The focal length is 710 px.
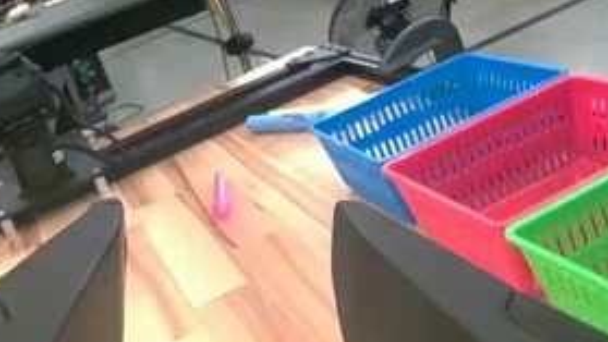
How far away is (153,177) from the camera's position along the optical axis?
0.727 meters

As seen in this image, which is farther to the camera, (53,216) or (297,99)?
(297,99)

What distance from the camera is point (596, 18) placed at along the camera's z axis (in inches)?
130.59

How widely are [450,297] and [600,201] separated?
326mm

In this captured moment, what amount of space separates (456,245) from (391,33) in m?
2.702

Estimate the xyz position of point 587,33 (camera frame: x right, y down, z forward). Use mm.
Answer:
(1167, -587, 3195)

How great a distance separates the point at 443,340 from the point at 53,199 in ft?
2.263

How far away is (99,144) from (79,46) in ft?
0.820

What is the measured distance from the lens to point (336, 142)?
522 mm

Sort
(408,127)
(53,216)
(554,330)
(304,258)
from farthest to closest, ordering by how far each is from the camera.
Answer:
(53,216)
(408,127)
(304,258)
(554,330)

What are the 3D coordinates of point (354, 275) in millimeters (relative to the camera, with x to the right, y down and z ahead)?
(6, 14, 100)

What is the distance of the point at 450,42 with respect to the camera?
77.1 cm

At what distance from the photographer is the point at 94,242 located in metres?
0.085

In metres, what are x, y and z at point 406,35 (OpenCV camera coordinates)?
(0.102, -0.141, 0.752)

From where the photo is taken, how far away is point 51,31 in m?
0.988

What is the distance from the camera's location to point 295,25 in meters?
4.762

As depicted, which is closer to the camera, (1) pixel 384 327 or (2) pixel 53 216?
(1) pixel 384 327

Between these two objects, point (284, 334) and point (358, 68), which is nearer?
point (284, 334)

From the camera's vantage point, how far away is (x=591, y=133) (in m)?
0.498

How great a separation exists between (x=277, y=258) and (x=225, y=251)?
5.0 cm

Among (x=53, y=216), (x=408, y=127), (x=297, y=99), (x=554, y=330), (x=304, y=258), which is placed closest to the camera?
(x=554, y=330)

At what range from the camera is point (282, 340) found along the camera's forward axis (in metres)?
0.428

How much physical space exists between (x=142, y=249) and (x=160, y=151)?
0.209 metres
